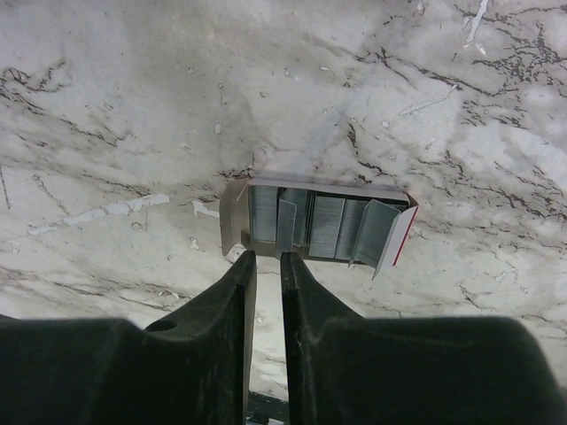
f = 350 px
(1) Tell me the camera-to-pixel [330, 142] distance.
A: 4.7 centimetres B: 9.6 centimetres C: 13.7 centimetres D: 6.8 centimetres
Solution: C
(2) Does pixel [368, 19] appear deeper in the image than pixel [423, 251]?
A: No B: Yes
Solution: A
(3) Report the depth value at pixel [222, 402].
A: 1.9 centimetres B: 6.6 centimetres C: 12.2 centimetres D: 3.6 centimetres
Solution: B
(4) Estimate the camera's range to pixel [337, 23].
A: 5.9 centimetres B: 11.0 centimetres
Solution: B
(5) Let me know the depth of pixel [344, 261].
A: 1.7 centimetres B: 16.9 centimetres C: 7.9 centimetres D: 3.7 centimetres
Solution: B
